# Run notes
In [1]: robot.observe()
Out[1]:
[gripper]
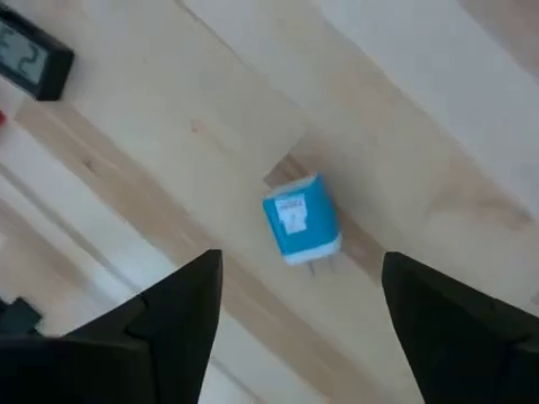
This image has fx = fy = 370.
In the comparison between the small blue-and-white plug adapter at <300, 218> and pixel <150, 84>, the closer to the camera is the small blue-and-white plug adapter at <300, 218>.
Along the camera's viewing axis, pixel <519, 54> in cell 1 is 0.168 metres out.
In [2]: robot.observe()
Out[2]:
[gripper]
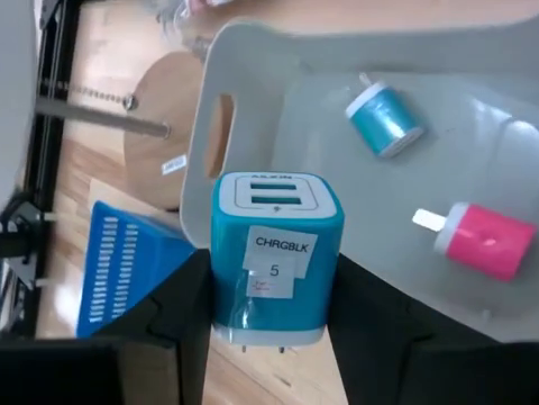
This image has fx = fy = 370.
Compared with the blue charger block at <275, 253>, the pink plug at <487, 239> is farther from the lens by 0.093 metres.
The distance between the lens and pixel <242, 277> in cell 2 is 0.087 metres.
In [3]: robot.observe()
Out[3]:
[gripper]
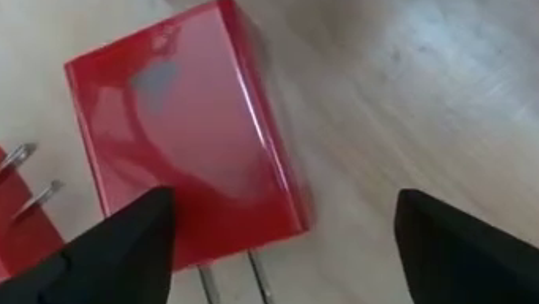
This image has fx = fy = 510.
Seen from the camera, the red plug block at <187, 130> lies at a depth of 0.109 metres.
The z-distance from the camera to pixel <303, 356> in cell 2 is 0.271 metres.
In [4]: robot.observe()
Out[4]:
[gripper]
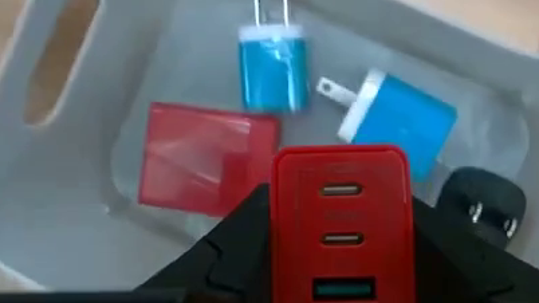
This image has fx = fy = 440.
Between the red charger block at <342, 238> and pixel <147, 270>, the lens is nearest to the red charger block at <342, 238>.
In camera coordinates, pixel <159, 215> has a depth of 0.219 metres.
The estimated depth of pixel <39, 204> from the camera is 0.174 metres.
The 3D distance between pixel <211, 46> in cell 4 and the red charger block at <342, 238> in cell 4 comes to 0.150 metres.
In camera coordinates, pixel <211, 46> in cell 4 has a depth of 0.210 metres.
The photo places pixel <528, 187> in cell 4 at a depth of 0.171 metres.
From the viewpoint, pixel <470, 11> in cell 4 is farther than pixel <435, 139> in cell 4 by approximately 0.028 metres.
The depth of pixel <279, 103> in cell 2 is 0.274 metres.
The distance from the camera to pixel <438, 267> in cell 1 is 0.207 metres.
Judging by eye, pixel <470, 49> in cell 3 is 0.123 metres from the camera.
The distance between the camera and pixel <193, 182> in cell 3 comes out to 0.108 metres.
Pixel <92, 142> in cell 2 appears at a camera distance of 0.466 metres.
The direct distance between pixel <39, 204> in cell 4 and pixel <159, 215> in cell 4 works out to 0.059 metres.
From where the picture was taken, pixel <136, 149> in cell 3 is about 0.111 metres away.
